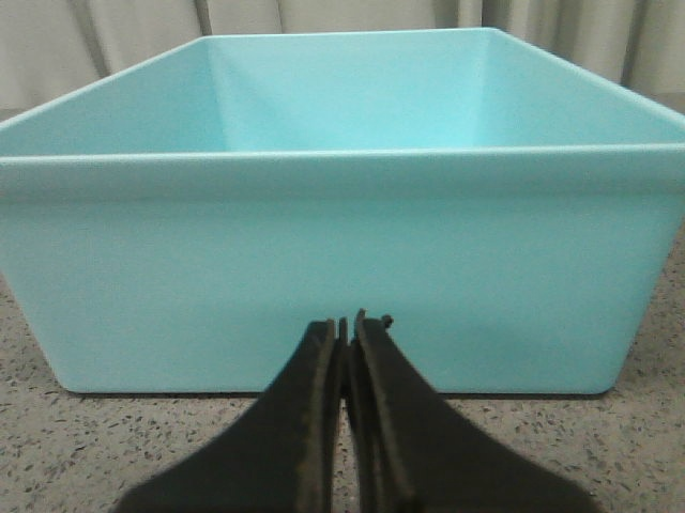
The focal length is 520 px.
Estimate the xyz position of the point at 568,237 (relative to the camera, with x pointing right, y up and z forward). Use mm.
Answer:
(70, -2, 164)

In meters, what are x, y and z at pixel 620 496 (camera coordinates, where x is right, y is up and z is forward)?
(0.086, -0.082, 0.164)

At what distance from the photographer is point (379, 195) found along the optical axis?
0.519 feet

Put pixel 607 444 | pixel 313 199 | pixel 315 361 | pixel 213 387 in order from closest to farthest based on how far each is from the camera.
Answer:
pixel 315 361 → pixel 313 199 → pixel 607 444 → pixel 213 387

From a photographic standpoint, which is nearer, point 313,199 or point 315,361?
point 315,361

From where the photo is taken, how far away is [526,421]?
7.55 inches

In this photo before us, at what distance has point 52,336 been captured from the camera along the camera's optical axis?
194 millimetres

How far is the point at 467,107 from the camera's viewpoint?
44.7 centimetres

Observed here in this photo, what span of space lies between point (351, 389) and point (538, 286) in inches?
3.49

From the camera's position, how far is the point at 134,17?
0.63 meters

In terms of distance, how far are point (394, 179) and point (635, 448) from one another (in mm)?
125

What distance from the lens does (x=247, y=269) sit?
0.573 feet

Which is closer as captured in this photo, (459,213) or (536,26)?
(459,213)

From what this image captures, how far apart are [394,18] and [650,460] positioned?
549mm

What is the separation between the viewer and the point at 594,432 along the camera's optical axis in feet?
0.61

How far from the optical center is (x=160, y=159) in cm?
15.5

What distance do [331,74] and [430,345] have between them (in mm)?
308

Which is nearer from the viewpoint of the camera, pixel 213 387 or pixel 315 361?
pixel 315 361

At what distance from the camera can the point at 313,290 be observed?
0.585 feet

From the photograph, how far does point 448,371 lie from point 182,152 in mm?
249

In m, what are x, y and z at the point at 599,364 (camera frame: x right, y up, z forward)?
(0.093, -0.048, 0.192)

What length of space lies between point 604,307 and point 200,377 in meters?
0.15

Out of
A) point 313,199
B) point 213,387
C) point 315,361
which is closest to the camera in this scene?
point 315,361
